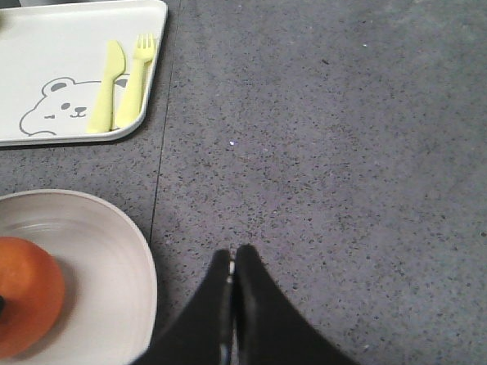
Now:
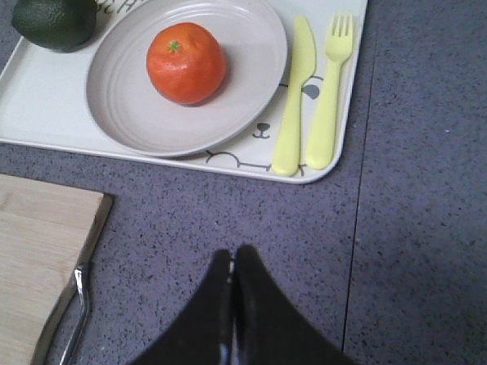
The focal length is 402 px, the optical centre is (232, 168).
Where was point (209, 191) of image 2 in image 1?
[25, 163]
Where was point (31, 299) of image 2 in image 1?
out of view
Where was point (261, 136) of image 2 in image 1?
[78, 115]
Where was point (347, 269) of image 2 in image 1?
[153, 193]
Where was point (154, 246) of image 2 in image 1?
out of view
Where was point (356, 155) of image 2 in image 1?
[160, 118]
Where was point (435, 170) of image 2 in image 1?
[219, 119]
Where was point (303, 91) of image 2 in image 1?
[115, 83]
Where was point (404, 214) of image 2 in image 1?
[198, 148]
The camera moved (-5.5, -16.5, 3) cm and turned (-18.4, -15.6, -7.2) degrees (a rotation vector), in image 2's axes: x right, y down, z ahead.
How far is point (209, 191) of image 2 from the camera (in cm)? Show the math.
Same point in image 1: (25, 163)
Lens distortion: small
Corrected for the turn = (25, 163) rotated by (18.4, 15.6, 7.2) degrees = (151, 16)
Shift in y = 16 - 191 = -175 px
Pixels from centre = 16 - 168 = -152 px
Depth = (focal length · move down - pixels from centre · move ahead) / shift = (402 · (-16.5) - (-152) · 3) / (-175) = (-6633 - (-456)) / (-175) = -6177 / (-175) = 35.3 cm
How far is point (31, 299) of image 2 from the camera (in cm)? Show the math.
Same point in image 1: out of view, so can't triangulate
Estimated depth ≈ 32.8 cm
